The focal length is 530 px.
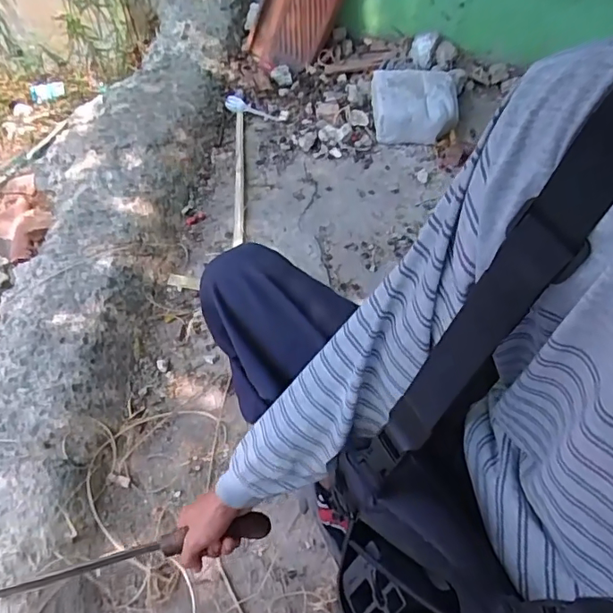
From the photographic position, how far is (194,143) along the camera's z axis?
1385mm

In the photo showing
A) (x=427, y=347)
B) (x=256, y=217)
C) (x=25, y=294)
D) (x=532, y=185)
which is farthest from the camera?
(x=256, y=217)

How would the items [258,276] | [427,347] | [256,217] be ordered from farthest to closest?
[256,217] > [258,276] > [427,347]

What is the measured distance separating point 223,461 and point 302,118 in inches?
39.48

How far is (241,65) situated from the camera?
1604 millimetres

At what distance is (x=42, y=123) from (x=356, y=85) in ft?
3.853

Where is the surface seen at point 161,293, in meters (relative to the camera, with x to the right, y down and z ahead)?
(-0.310, -0.027, 1.138)

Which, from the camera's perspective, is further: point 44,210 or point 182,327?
point 44,210

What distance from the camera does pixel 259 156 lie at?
4.708ft

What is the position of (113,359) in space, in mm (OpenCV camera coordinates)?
(-365, 101, 1008)

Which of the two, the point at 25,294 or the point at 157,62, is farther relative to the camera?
the point at 157,62

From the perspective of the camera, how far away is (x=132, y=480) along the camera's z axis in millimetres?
913

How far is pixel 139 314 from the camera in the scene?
1.087m

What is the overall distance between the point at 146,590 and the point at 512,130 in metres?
0.840

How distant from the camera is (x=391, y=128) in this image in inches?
56.73

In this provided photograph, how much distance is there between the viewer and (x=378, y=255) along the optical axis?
4.146 ft

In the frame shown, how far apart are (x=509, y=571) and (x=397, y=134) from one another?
1225 mm

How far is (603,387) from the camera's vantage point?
0.948 ft

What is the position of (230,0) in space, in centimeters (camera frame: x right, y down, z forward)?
(-23.1, -92.8, 164.0)

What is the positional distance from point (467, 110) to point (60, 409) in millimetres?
1410

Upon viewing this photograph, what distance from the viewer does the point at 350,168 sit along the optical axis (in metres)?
1.441

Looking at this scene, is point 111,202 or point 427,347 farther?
point 111,202

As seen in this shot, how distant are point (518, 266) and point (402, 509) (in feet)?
0.809
